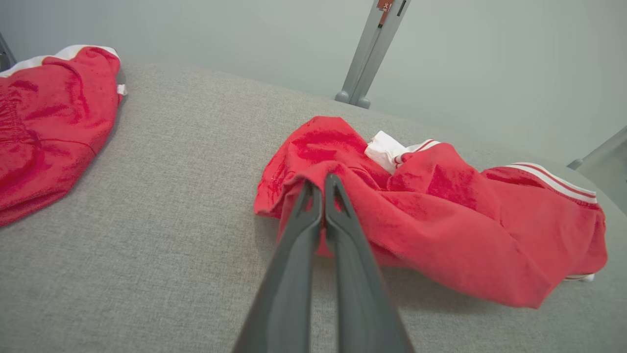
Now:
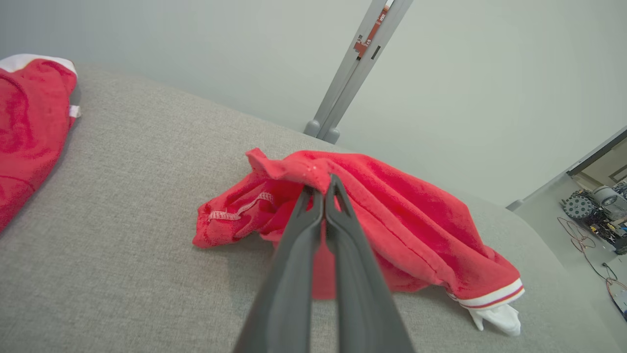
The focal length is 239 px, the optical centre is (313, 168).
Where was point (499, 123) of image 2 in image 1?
[551, 72]
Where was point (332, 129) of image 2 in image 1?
[362, 98]
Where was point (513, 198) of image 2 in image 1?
[572, 157]
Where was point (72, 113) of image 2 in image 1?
[120, 91]
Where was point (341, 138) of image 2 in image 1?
[372, 106]
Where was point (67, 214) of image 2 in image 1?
[124, 172]
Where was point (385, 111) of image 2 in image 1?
[417, 72]
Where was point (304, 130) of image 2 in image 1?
[334, 99]
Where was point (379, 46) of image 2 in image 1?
[405, 1]
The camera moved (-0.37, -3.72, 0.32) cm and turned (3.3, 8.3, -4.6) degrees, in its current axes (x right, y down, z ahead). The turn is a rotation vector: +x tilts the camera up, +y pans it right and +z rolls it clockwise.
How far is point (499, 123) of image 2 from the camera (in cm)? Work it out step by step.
Match in image 1: (551, 72)
Lens distortion: too large to triangulate
Depth ≈ 74.1 cm
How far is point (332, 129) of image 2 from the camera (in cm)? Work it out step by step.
Match in image 1: (362, 98)
Lens distortion: small
Corrected for the turn = (362, 98) rotated by (-3.3, -8.3, 4.6) degrees = (331, 117)
Disparity in y = 117 - 129 = -12 px
Pixels from centre = 117 - 168 = -51 px
Depth = (focal length * move down - pixels from centre * move ahead) / disparity = (239 * (-3.72) - (-51) * 0.32) / (-12) = (-889.08 - (-16.32)) / (-12) = -872.76 / (-12) = 72.7 cm
